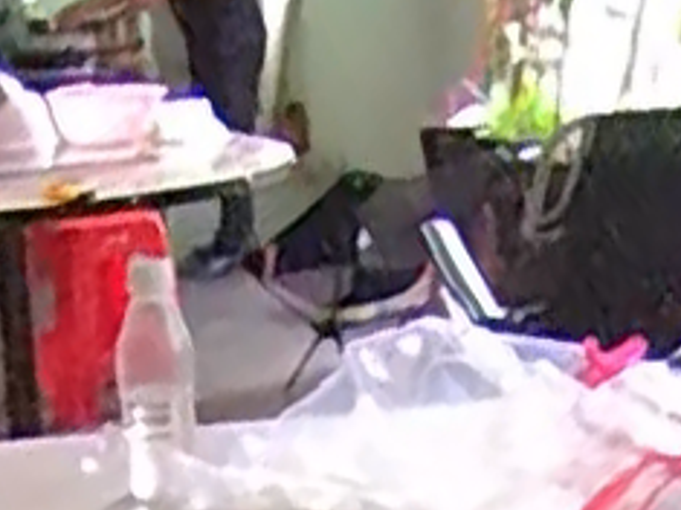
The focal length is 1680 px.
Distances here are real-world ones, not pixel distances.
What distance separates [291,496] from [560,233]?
1.615 metres

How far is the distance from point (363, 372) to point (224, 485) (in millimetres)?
157

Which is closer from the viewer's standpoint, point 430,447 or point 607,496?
point 607,496

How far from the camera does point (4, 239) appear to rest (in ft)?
9.472

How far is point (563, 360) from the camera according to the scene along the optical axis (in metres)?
1.285

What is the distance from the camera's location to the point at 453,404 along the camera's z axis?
1.235 m

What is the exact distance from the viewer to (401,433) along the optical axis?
1230 millimetres

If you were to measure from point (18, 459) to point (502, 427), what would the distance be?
362mm

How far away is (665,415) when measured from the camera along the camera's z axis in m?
1.184

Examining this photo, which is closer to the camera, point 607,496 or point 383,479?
point 607,496

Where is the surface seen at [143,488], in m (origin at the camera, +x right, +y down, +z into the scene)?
(-0.139, 0.165, 1.183)

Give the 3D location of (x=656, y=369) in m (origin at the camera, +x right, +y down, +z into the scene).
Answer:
(0.225, 0.083, 1.237)

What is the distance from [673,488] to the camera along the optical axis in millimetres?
1103

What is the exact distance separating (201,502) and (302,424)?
4.45 inches

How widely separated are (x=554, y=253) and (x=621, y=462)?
5.365 ft

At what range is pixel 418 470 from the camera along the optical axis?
47.50 inches

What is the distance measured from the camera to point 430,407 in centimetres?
123.9

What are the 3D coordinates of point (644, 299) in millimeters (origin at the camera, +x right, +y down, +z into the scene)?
(476, 73, 2721)

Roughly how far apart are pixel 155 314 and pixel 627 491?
0.335 m

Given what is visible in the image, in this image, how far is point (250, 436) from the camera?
4.014ft
